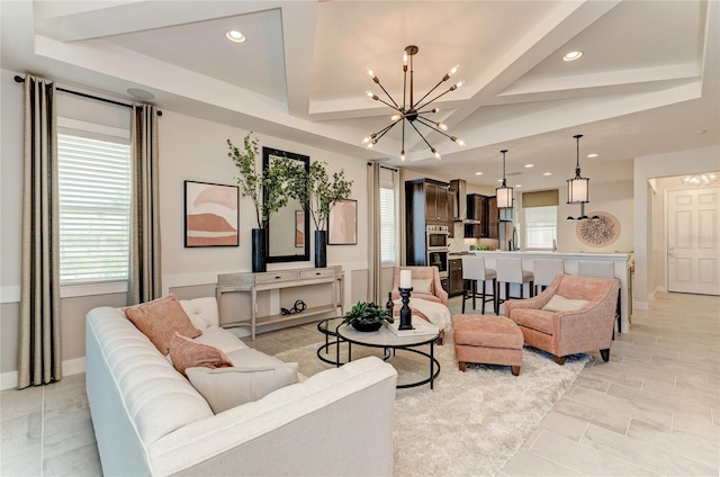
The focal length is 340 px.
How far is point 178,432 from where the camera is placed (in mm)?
903

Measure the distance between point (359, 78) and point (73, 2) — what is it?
2382 millimetres

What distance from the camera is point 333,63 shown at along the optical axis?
132 inches

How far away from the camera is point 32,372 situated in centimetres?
301

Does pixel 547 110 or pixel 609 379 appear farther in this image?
pixel 547 110

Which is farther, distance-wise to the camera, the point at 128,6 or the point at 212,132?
the point at 212,132

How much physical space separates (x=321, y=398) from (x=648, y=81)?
444cm

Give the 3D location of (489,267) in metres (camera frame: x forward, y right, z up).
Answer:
(6.09, 2.33, -0.51)

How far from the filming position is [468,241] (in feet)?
29.7

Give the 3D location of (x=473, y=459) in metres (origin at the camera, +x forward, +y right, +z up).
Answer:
(1.97, 0.66, -1.28)

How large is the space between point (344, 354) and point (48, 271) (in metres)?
2.88

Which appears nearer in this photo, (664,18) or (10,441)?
(10,441)

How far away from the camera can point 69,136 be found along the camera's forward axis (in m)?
3.28

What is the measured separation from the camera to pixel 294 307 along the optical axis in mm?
4973

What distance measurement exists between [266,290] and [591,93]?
181 inches

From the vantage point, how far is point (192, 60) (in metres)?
3.35

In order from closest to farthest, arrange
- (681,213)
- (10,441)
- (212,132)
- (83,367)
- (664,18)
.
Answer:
(10,441)
(664,18)
(83,367)
(212,132)
(681,213)

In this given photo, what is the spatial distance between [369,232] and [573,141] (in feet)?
11.4

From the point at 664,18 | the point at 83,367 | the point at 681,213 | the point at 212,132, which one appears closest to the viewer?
the point at 664,18

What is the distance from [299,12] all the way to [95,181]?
2.66 m

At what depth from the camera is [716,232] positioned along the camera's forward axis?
7.24 m

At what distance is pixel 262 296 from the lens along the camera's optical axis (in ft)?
15.4

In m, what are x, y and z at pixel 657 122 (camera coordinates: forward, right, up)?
(4.26, 3.74, 1.46)
